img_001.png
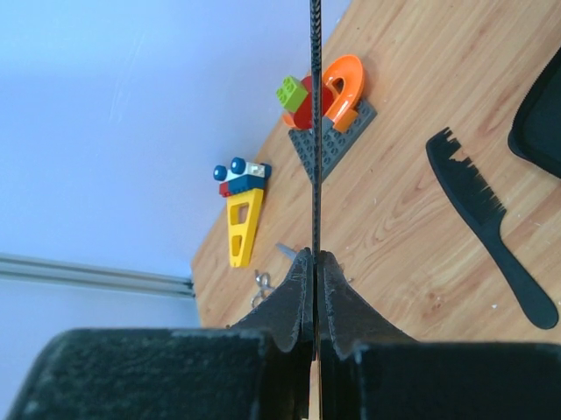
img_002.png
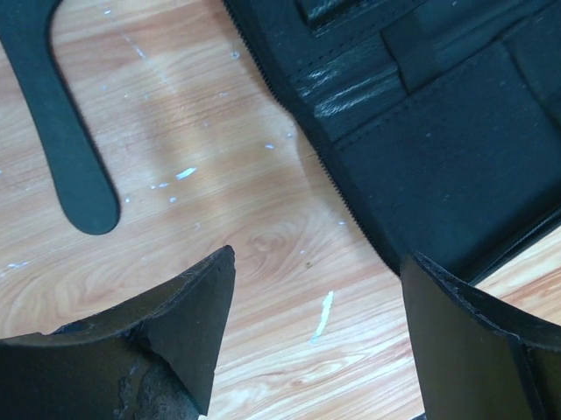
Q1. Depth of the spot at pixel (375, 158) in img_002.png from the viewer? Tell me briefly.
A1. About 0.167 m from the camera.

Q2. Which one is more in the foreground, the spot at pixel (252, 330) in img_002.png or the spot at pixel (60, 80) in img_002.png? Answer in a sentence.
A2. It's the spot at pixel (60, 80) in img_002.png.

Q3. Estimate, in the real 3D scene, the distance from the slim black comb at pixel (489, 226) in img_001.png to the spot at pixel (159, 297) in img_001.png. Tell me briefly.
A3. roughly 0.682 m

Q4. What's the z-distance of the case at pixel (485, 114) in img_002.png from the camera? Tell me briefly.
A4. 0.165 m or so.

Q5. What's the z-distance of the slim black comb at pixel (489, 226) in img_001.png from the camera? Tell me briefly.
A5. Maybe 0.300 m.

